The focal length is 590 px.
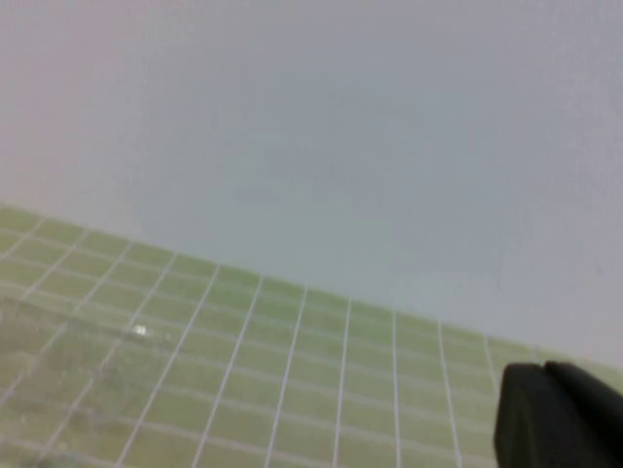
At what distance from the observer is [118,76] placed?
53.3cm

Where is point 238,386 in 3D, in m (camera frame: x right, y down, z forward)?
(-0.057, 0.113, 0.478)

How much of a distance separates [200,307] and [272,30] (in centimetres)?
25.3

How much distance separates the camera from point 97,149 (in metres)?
0.576

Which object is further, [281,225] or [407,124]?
[281,225]

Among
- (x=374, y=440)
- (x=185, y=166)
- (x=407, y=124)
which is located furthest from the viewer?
(x=185, y=166)

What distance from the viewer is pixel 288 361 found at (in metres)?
0.518

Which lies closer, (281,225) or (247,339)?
(247,339)

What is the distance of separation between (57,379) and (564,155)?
444 millimetres

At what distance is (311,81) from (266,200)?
0.127m

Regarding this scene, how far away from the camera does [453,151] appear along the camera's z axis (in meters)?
0.518

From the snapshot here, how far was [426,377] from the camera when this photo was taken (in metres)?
0.543

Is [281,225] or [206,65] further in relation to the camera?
[281,225]

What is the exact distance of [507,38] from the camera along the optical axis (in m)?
0.463

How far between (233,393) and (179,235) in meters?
0.204

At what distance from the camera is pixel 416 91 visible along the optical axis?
49.5 cm

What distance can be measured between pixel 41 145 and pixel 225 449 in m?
0.360

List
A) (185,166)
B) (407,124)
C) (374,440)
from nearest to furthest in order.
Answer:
1. (374,440)
2. (407,124)
3. (185,166)

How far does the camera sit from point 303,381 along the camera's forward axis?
1.642 ft

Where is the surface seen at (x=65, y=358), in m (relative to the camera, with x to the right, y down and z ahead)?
(-0.189, 0.086, 0.462)

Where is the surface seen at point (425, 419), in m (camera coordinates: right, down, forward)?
(0.097, 0.144, 0.495)

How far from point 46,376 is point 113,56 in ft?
0.912

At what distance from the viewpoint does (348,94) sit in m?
0.504
